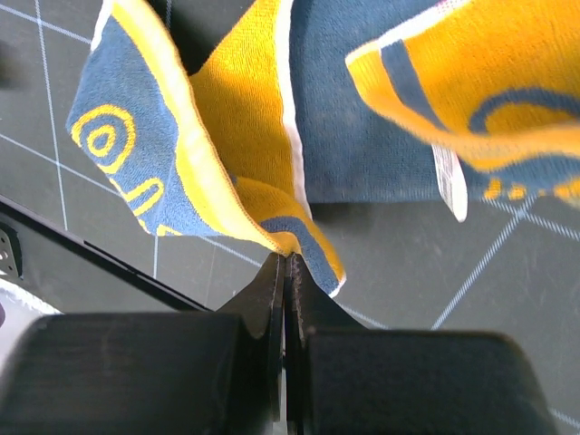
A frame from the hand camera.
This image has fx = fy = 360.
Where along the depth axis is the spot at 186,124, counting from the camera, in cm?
16.4
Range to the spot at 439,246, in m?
0.195
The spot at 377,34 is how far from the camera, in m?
0.153
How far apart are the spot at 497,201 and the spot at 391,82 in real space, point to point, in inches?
3.2
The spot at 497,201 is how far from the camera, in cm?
17.3
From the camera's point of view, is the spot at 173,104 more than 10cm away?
Yes
